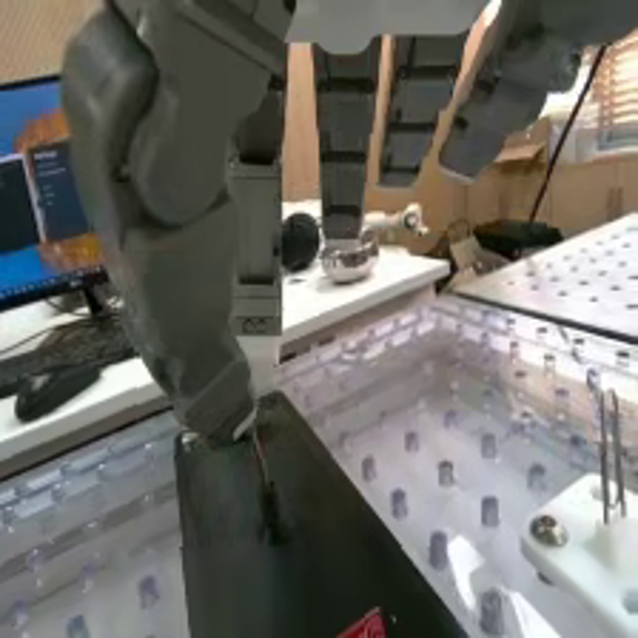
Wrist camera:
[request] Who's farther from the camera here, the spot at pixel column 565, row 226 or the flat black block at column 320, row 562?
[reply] the spot at pixel column 565, row 226
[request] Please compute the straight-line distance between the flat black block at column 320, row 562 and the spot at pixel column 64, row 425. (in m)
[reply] 0.501 m
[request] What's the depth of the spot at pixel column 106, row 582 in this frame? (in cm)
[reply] 16.0 cm
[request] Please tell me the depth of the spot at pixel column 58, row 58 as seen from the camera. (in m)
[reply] 2.161 m
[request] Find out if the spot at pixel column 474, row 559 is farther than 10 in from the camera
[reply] no
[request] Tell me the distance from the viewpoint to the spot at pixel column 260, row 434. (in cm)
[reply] 21.4 cm
